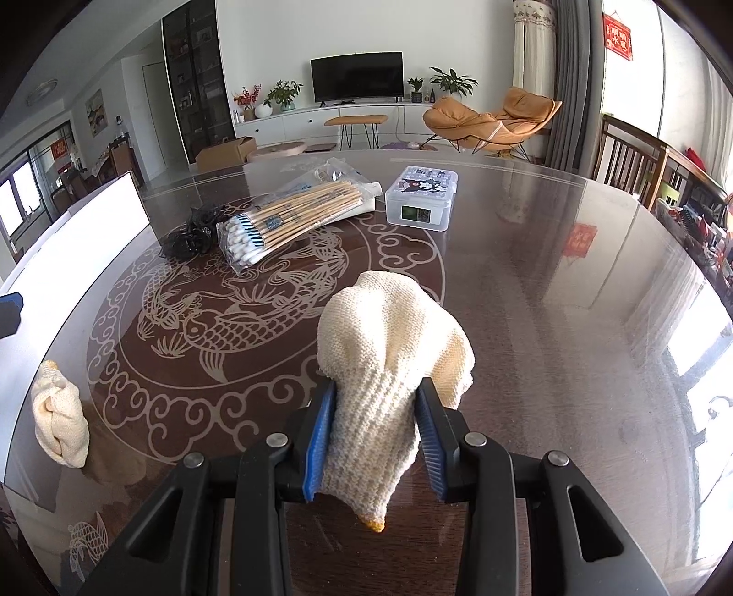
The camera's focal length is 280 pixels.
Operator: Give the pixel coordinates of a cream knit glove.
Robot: (390,362)
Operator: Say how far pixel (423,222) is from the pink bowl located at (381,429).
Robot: I don't see a pink bowl.
